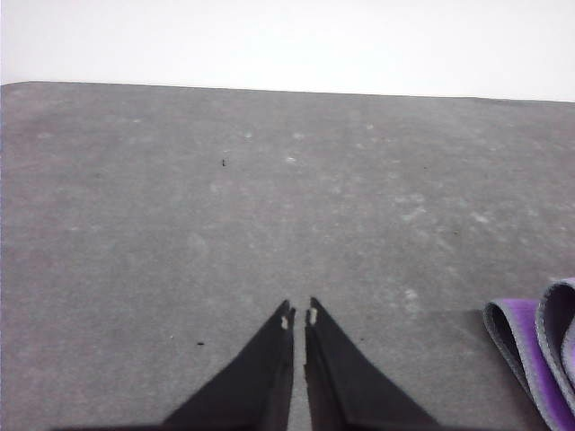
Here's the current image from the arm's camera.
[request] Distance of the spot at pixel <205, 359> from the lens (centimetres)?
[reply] 24.3 cm
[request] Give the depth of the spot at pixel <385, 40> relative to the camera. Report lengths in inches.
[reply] 26.8 in
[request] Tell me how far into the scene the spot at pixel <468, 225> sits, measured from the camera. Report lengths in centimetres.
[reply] 39.1 cm
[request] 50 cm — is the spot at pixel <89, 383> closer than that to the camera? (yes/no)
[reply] yes
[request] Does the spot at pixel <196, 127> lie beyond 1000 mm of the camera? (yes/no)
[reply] no
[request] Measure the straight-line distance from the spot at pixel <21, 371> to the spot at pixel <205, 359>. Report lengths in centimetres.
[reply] 10.0 cm
